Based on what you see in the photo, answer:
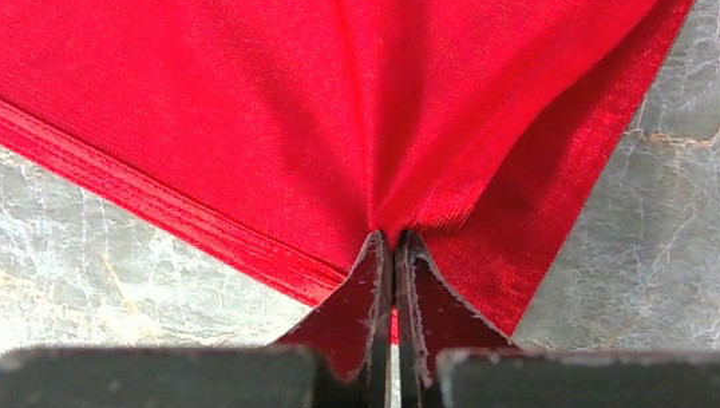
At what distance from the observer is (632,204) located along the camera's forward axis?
0.449ft

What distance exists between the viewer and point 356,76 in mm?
157

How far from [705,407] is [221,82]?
0.530ft

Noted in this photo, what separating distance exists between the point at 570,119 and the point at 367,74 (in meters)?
0.054

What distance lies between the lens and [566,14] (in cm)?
13.6

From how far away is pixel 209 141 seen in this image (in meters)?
0.179

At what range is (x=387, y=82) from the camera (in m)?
0.153

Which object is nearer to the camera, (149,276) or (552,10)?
(552,10)

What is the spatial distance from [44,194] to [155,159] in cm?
5.0

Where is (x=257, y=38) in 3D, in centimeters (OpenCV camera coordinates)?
(-2.9, -4.8, 16.7)

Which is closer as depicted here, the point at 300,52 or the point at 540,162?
the point at 540,162

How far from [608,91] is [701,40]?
0.90 inches

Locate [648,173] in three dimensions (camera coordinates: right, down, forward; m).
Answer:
(0.070, -0.007, 0.134)

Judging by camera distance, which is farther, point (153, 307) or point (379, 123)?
point (153, 307)

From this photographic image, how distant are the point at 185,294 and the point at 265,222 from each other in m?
0.041

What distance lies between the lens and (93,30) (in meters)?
0.187

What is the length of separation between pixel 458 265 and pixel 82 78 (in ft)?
0.441

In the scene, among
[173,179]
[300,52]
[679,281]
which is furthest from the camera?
[173,179]

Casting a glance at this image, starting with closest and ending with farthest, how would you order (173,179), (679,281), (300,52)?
(679,281), (300,52), (173,179)

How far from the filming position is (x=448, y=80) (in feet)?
0.491

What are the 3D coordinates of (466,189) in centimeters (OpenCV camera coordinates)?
(2.8, -0.4, 14.8)

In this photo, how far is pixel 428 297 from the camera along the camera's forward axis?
99mm

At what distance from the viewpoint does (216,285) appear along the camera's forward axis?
188 millimetres
